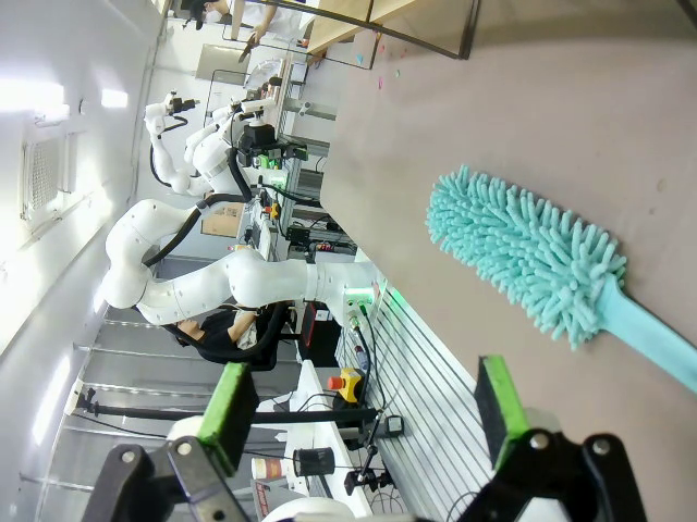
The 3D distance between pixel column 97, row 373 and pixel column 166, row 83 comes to 4.552 metres.
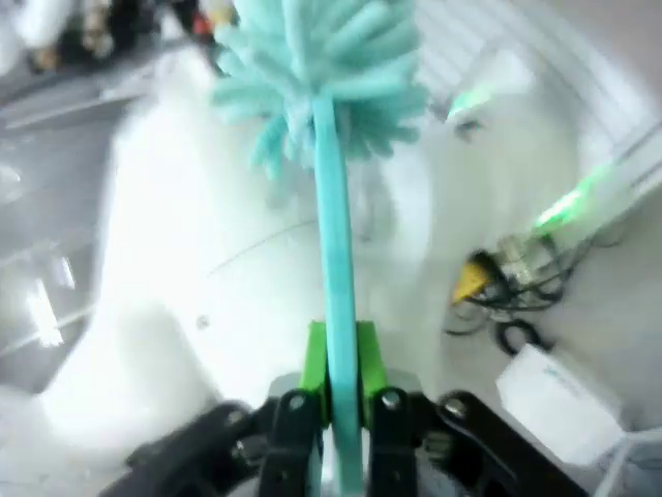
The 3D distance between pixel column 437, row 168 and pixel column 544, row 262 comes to 0.244 metres.
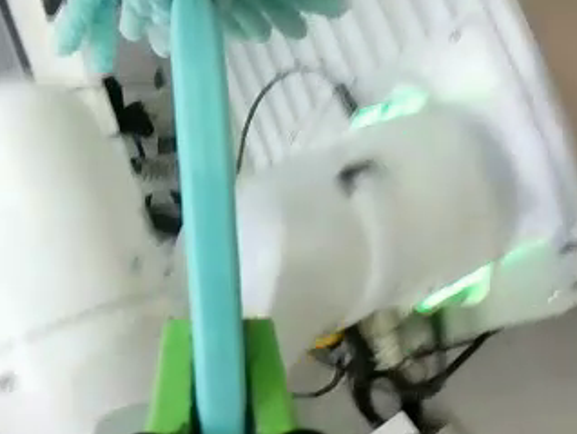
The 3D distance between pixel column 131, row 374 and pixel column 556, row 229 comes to 0.343 metres.
